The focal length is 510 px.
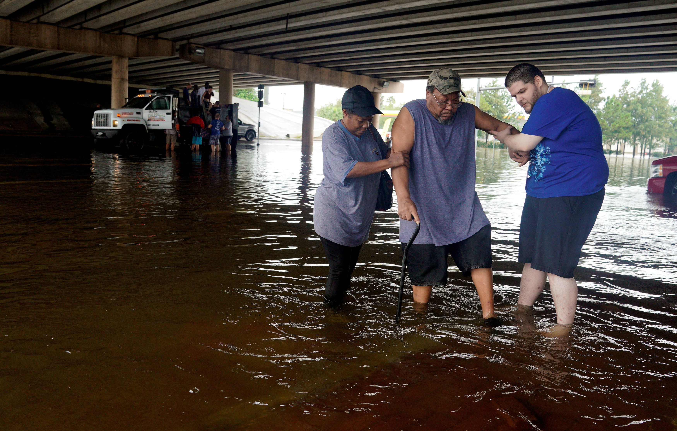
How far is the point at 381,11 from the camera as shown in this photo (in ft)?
53.1

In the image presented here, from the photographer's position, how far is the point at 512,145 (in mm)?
3328

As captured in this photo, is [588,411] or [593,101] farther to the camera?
[593,101]

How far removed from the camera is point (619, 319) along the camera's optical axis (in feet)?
11.7

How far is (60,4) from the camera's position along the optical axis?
18.5 metres

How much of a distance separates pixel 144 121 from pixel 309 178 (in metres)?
10.2

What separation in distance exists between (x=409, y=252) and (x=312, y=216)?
12.3ft

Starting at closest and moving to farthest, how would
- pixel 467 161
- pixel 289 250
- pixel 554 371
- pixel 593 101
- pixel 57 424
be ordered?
1. pixel 57 424
2. pixel 554 371
3. pixel 467 161
4. pixel 289 250
5. pixel 593 101

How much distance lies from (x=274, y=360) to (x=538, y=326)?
5.90 feet

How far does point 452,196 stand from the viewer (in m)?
3.33

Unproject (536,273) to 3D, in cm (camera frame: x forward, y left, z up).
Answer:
(363, -141, -42)

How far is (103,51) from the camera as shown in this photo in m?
23.5

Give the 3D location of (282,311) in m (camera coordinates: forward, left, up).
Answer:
(3.46, 0.38, -0.65)

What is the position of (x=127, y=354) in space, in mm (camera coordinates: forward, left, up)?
(2682, 1113, -735)

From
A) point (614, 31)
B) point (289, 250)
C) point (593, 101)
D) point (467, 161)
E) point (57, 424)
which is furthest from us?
point (593, 101)

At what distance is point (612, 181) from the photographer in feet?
52.3

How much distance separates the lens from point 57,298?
348 cm

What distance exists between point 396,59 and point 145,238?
2153cm

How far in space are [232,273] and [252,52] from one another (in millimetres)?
24288

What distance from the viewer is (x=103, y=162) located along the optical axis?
1380 centimetres

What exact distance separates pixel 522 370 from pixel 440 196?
3.82ft

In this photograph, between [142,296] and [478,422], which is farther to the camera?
[142,296]

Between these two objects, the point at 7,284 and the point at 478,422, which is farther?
the point at 7,284
